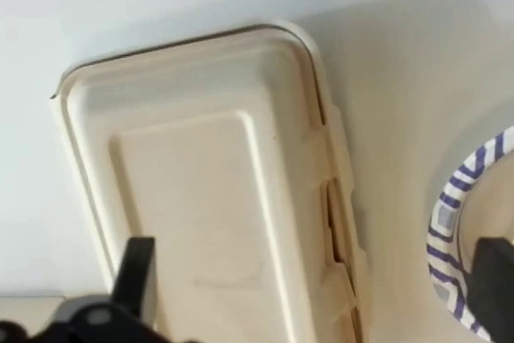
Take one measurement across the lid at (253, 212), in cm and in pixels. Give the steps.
True size ~ 14.8 cm
Endpoints: (107, 257), (349, 184)
Size in the image = sqrt((349 - 107)**2 + (257 - 184)**2) = 253 px
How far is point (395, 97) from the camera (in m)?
0.352
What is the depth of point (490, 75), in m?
0.339
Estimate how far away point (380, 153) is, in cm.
36.5
